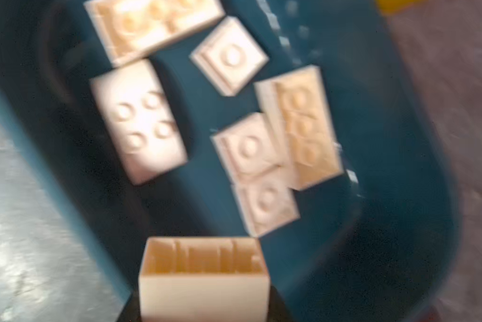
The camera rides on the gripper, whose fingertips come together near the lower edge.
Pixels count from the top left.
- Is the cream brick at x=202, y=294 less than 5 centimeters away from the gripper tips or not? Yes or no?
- Yes.
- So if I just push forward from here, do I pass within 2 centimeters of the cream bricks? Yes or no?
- No.
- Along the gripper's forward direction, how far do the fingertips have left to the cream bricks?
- Around 9.5 centimeters to go.
